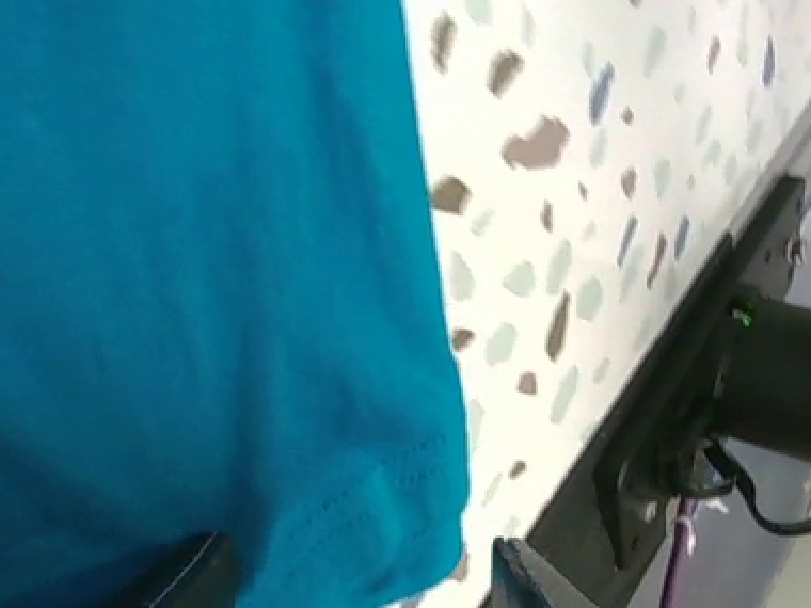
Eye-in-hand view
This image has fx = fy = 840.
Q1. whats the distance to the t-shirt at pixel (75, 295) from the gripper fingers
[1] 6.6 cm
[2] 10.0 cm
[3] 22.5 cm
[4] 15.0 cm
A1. [1]

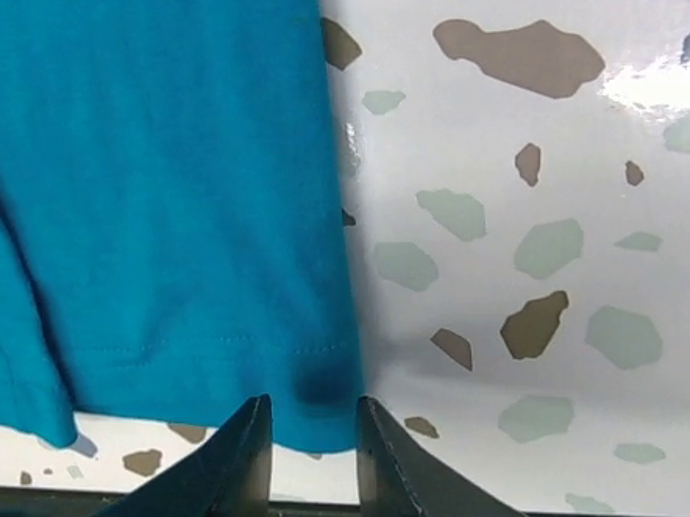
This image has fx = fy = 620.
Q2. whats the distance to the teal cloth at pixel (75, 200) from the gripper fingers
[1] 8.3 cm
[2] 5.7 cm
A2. [1]

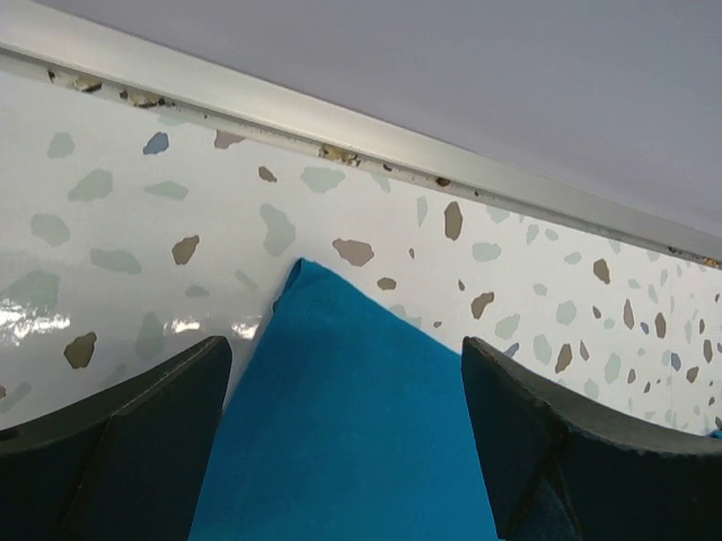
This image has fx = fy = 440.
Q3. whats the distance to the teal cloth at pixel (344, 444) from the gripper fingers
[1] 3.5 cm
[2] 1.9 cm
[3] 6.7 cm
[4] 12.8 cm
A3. [3]

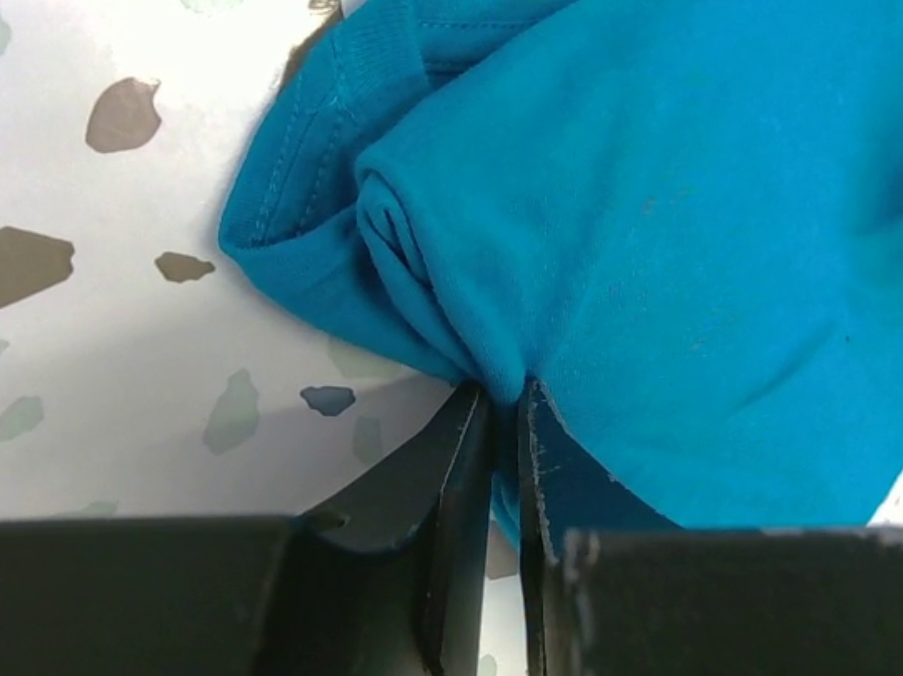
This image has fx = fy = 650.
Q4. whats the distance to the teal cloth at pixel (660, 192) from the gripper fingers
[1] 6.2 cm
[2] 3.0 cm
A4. [1]

